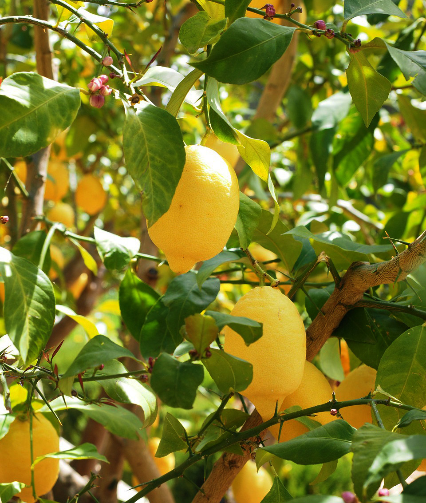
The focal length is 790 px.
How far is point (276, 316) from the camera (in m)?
0.652
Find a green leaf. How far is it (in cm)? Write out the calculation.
Position in the image: (154, 157)
Opposite edges: (149, 104), (155, 221)
Apparent size = √((155 − 149)² + (221 − 104)²) = 117 px
True size ≈ 8.4 cm
Depth = focal length × true size / apparent size = 790 × 8.4 / 117 = 56.7 cm
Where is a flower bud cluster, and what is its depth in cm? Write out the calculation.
Position in the image: (99, 90)
Opposite edges: (95, 108), (106, 56)
Apparent size = √((106 − 95)² + (108 − 56)²) = 53 px
True size ≈ 4.0 cm
Depth = focal length × true size / apparent size = 790 × 4.0 / 53 = 59.6 cm
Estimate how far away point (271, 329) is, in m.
0.642
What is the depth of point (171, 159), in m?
0.568
